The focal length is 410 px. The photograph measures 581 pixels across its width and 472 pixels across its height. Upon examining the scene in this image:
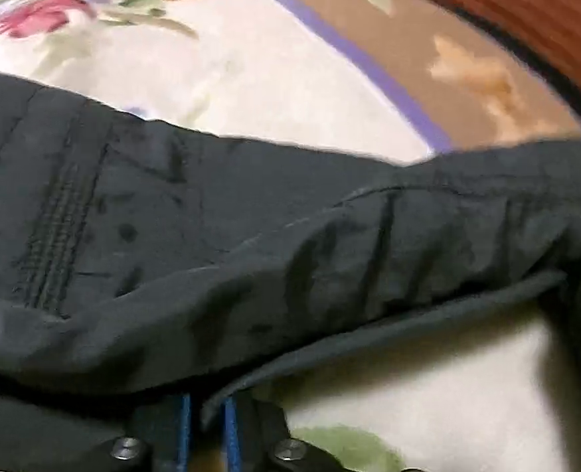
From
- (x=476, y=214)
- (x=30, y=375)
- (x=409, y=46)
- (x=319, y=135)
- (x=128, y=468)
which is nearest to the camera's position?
(x=128, y=468)

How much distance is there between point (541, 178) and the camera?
15.9 cm

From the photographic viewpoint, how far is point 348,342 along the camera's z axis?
122 mm

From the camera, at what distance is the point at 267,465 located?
0.240 ft

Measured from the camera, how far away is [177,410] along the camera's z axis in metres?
0.089

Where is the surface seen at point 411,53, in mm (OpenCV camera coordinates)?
(106, -151, 320)

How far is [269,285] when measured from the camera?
0.109 m

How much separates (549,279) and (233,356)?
130mm

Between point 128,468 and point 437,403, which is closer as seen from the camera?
point 128,468

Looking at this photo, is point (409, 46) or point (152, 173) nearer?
point (152, 173)

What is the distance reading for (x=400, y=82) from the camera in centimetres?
28.8

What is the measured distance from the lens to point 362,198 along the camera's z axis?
12.9 centimetres

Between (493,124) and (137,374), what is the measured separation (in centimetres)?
28.2

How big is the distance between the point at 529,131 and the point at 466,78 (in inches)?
2.62

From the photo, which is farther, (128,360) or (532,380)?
(532,380)

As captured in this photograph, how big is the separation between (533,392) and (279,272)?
13.1 centimetres

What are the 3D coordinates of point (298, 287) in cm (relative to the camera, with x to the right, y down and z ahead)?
(0.2, 1.4, 11.4)

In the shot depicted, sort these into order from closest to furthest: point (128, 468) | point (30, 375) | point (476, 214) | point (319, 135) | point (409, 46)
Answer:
point (128, 468) → point (30, 375) → point (476, 214) → point (319, 135) → point (409, 46)

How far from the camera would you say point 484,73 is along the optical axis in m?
0.308

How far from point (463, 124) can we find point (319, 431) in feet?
0.742

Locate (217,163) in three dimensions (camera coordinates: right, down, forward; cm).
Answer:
(-3.0, -3.1, 17.5)

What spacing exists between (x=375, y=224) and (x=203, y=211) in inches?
2.59

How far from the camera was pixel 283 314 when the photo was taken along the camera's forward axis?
112 mm
